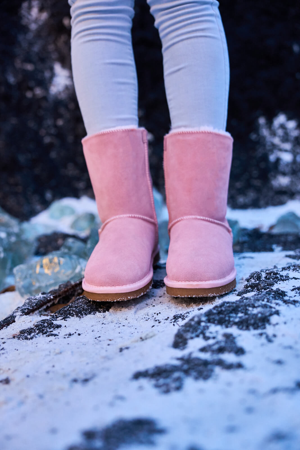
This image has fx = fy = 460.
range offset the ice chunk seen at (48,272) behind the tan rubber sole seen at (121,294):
212 millimeters
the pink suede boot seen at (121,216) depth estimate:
769 millimeters
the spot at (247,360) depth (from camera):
492 millimeters
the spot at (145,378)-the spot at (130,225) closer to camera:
the spot at (145,378)
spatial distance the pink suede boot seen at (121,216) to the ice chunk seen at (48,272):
207 millimeters
